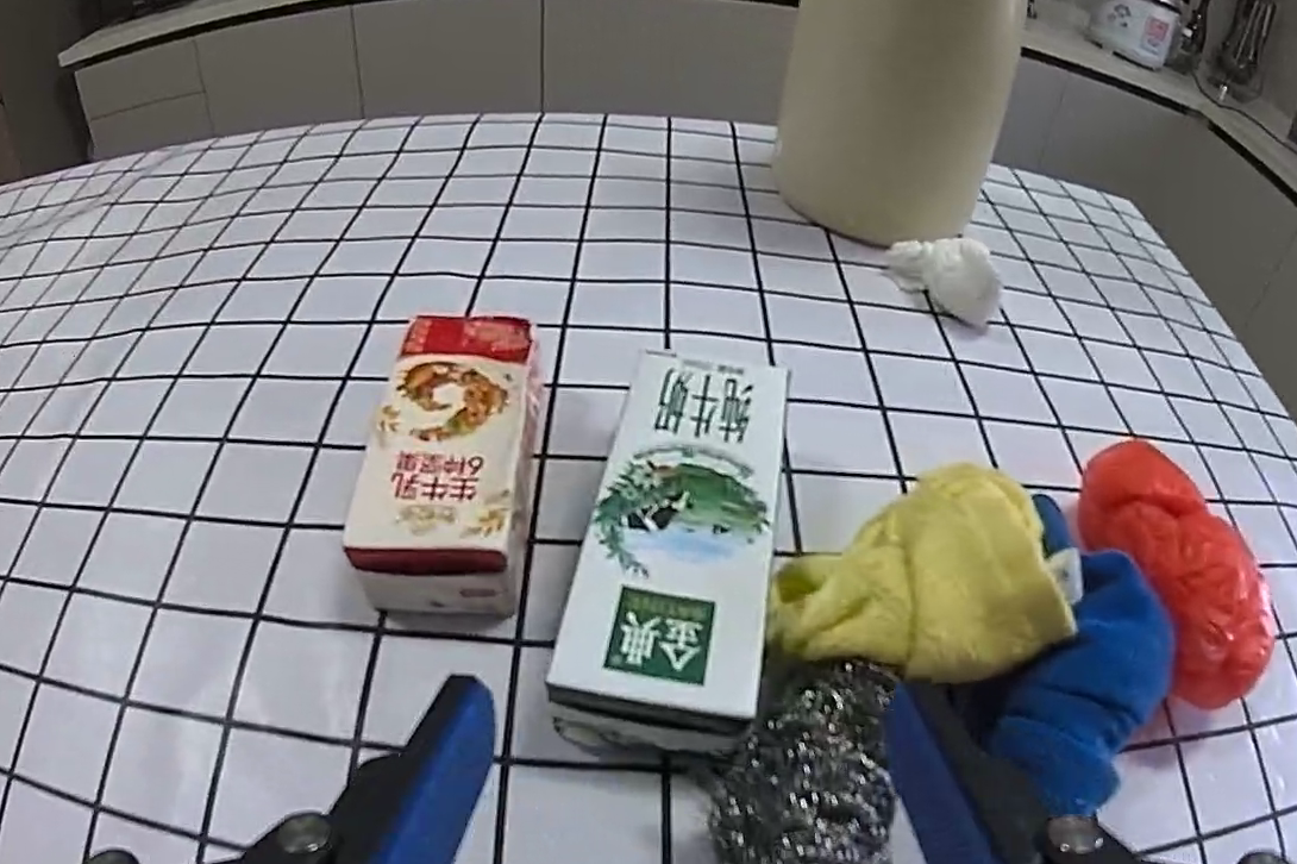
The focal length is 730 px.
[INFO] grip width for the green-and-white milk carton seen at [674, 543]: 2.1 inches
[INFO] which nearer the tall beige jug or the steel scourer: The steel scourer
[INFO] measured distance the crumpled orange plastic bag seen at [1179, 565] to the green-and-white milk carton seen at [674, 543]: 6.7 inches
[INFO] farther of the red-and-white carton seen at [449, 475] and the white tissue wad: The white tissue wad
